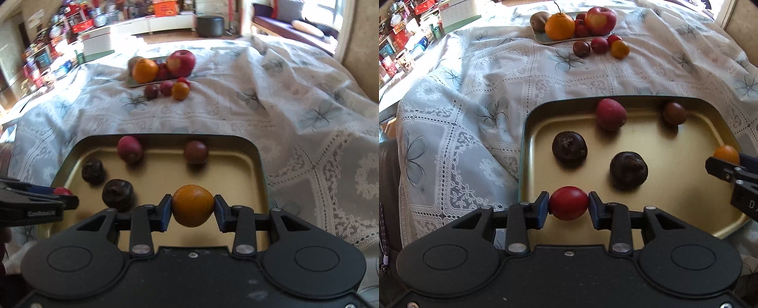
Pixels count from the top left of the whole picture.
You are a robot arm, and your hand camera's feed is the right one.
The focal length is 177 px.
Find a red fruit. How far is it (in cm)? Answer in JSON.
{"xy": [568, 206], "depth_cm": 13.5}
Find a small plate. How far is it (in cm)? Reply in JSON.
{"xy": [542, 39], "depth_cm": 34.5}
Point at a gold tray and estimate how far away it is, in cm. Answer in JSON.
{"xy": [705, 123], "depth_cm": 23.9}
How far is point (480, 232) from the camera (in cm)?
6.6
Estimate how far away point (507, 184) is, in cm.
19.4
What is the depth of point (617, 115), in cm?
21.2
